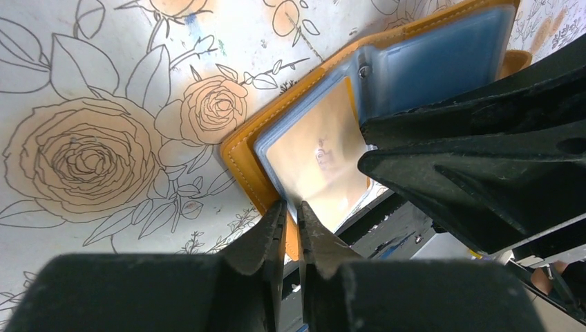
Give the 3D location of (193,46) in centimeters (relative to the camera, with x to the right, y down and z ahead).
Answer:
(-3.1, -3.8, 9.2)

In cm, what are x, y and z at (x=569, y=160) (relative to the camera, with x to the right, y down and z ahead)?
(9.7, -0.3, 10.4)

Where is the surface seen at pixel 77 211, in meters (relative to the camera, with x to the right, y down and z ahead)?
(-0.068, 0.013, 0.092)

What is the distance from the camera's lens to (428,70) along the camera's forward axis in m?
0.144

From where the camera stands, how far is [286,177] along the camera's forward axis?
0.134 metres

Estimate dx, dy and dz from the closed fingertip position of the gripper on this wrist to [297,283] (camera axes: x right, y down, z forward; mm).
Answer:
(4, 63, 62)

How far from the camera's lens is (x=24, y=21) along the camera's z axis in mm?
67

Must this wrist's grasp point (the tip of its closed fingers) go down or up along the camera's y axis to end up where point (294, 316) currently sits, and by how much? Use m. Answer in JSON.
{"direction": "down", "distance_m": 0.095}

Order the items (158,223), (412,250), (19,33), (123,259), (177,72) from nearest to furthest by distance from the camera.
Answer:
(123,259), (19,33), (177,72), (158,223), (412,250)

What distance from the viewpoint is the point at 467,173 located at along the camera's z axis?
128mm

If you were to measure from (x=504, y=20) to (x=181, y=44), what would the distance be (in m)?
0.137

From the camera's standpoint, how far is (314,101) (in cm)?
12.8

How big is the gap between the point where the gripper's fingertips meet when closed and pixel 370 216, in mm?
120

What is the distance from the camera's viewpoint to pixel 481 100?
0.453ft

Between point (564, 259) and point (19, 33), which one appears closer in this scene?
point (19, 33)

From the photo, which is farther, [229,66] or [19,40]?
[229,66]

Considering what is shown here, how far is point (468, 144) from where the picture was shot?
12.2cm

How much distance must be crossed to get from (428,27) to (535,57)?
290 millimetres

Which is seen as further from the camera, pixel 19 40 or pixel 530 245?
pixel 530 245

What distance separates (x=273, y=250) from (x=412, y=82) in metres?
0.109

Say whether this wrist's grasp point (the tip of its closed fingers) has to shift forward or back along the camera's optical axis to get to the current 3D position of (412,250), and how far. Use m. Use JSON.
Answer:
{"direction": "forward", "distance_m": 0.196}

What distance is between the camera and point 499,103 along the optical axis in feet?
0.448

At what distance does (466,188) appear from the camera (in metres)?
0.129

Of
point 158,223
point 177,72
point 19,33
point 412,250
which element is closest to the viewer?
point 19,33

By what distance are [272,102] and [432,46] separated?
7.9cm

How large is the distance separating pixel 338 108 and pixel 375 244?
17.0cm

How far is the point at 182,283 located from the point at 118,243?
9.1 cm
